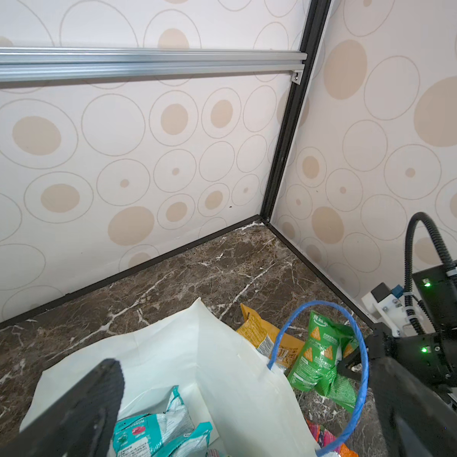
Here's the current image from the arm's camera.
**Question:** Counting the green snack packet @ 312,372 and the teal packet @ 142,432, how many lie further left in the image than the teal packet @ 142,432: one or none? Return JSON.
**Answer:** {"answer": "none"}

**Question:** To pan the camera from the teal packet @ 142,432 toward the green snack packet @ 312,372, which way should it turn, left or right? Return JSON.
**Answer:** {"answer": "right"}

